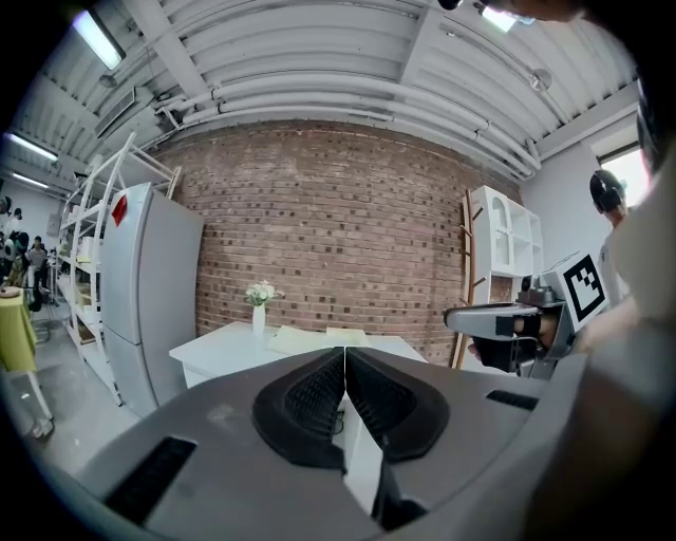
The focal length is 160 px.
The z-distance from the camera to the desk at [210, 357] is 51.7 centimetres.
The distance from the camera to point [280, 234] is 105.7 centimetres.
By my estimate, point [428, 283] is 114.4 centimetres from the camera.
